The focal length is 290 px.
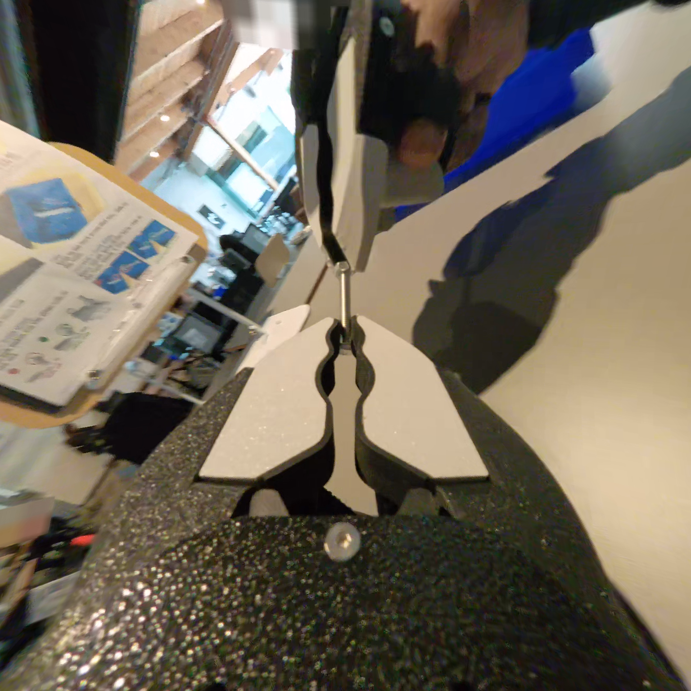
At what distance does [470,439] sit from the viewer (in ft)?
0.240

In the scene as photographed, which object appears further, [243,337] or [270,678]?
[243,337]

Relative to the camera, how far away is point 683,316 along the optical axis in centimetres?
12.7

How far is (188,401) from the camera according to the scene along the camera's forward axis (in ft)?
10.434

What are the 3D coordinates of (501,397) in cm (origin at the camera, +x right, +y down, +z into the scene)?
(8.7, 2.9, 16.2)

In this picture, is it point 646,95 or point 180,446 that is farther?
point 646,95

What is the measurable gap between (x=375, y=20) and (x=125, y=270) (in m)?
0.420

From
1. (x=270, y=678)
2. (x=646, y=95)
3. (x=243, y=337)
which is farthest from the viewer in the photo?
(x=243, y=337)

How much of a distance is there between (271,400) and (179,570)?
4.3 cm

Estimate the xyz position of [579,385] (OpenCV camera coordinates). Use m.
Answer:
(0.112, 0.019, 0.139)

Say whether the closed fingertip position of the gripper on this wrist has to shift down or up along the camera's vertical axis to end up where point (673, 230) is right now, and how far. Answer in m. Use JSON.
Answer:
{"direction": "up", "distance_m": 0.050}

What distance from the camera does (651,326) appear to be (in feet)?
0.436

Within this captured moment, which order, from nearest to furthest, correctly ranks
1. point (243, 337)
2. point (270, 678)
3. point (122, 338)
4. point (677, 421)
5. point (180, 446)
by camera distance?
point (270, 678) < point (180, 446) < point (677, 421) < point (122, 338) < point (243, 337)

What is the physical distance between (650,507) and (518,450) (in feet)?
0.266

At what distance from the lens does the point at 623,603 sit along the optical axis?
0.315 ft

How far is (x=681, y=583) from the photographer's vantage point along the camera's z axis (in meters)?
0.090

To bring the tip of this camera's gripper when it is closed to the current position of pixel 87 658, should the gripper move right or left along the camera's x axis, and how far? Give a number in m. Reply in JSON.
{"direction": "left", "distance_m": 0.034}

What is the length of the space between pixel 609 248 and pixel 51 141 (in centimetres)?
470.6

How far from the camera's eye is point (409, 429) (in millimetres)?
75

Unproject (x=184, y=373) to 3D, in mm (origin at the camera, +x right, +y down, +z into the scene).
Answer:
(-2329, 410, 4202)

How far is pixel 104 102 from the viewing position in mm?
2807

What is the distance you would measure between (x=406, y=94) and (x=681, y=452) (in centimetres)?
17.5

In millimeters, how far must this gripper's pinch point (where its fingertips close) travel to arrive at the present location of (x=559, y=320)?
122

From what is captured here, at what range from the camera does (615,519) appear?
107mm

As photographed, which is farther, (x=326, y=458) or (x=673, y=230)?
(x=673, y=230)

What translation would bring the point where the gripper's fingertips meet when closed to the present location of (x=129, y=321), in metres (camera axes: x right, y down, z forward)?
(-0.283, -0.022, 0.235)

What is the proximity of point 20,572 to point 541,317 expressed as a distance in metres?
5.206
